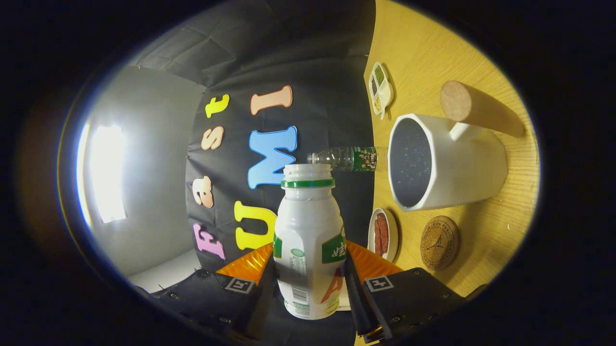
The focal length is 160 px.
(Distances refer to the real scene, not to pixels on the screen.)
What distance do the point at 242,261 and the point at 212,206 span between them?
1004 mm

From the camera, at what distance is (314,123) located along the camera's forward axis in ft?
2.514

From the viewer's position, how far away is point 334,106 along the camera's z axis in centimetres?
74.4

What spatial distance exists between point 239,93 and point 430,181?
1.187 meters

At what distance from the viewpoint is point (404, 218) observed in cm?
28.4

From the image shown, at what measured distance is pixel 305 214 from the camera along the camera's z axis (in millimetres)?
94

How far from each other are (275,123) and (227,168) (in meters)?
0.426

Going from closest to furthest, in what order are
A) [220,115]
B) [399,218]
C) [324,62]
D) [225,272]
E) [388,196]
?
1. [225,272]
2. [399,218]
3. [388,196]
4. [324,62]
5. [220,115]

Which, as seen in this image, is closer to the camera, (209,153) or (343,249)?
(343,249)

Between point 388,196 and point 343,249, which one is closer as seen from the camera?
point 343,249

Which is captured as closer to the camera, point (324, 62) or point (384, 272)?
point (384, 272)

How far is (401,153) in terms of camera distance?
0.125 meters

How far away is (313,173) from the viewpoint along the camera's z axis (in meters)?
0.096

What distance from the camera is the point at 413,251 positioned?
209 mm

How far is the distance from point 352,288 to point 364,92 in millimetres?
929

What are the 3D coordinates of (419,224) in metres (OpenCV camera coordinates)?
(0.184, 0.090, 0.215)

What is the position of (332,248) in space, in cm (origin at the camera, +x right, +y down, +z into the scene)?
(1.3, 5.3, 9.4)

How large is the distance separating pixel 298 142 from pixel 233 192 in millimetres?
504

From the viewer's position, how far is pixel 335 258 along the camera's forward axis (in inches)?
3.74

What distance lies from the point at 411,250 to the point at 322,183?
259mm

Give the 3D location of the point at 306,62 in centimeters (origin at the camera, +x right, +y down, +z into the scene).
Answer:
(-4.1, -87.3, 74.9)

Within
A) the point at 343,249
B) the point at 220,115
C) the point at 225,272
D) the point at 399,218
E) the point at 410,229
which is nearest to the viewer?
the point at 225,272

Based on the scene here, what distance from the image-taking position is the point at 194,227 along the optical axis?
0.908 metres
